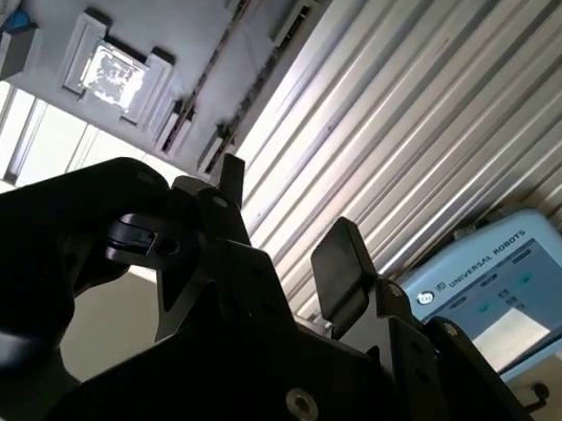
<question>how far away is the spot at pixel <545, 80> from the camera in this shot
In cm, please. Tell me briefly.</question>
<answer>Somewhere near 34 cm.</answer>
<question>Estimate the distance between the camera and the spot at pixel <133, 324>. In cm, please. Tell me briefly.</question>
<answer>Estimated at 43 cm.</answer>
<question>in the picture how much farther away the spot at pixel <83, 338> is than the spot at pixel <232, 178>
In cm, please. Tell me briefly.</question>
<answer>I'd say 29 cm.</answer>
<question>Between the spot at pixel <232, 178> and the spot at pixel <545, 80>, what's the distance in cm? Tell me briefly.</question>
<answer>32 cm or so.</answer>
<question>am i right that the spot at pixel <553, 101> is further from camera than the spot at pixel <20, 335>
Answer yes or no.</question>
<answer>Yes.</answer>
